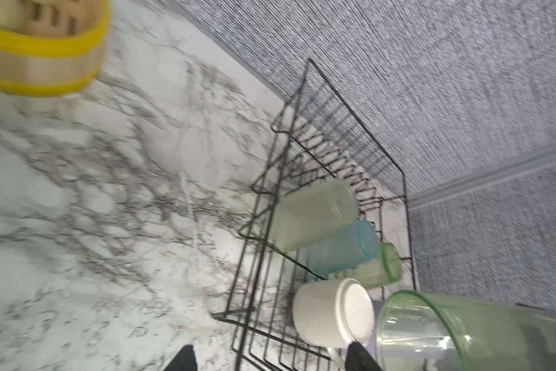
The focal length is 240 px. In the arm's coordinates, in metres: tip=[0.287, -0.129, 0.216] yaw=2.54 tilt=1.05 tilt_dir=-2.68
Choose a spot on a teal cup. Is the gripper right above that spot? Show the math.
Teal cup: pixel (340, 249)
Where the gripper would land: (129, 341)
Error right in the picture: about 0.230 m
Error up in the picture: about 0.107 m
Picture right, in the arm's axes = (cos(yaw), sin(yaw)) = (cos(2.54), sin(2.54)) = (-0.824, 0.566)
Picture up, in the arm's axes = (-sin(yaw), cos(yaw)) = (-0.566, -0.824)
Move = error right * picture right + error up * picture up = 0.230 * (-0.824, 0.566) + 0.107 * (-0.566, -0.824) = (-0.250, 0.042) m
Goal = tip + move = (0.287, -0.129) + (-0.250, 0.042) = (0.037, -0.087) m
Distance to move = sqrt((-0.250)^2 + 0.042^2) = 0.254 m
Lined up (within 0.02 m)? 0.254 >= 0.02, so no
